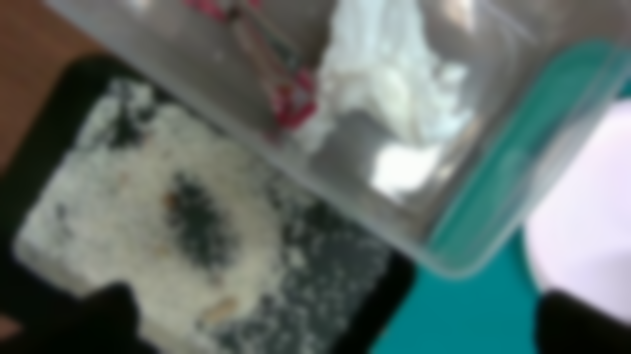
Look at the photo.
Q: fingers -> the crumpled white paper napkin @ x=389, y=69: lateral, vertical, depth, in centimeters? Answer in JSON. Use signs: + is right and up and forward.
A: {"right_cm": 3.2, "up_cm": 0.7, "forward_cm": 19.1}
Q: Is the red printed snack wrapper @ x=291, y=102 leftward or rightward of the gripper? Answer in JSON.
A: {"answer": "left"}
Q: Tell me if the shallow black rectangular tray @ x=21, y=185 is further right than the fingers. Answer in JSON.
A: {"answer": false}
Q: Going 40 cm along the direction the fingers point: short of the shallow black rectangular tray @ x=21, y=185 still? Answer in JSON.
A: {"answer": false}
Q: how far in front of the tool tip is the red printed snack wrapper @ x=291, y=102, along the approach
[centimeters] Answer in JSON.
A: {"answer_cm": 19.2}
